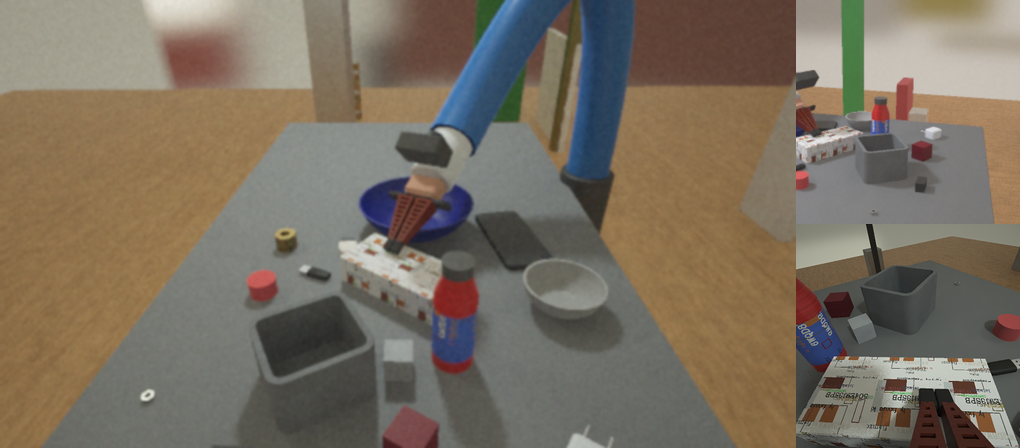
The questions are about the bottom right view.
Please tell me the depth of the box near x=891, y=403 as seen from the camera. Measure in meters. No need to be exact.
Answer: 0.11 m.
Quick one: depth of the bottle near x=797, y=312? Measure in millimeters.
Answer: 126 mm.
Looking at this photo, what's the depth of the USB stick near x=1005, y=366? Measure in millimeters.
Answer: 157 mm.
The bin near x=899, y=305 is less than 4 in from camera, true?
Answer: No.
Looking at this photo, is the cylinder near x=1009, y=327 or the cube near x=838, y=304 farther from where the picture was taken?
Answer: The cube.
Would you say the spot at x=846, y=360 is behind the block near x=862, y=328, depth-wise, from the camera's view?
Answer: No.
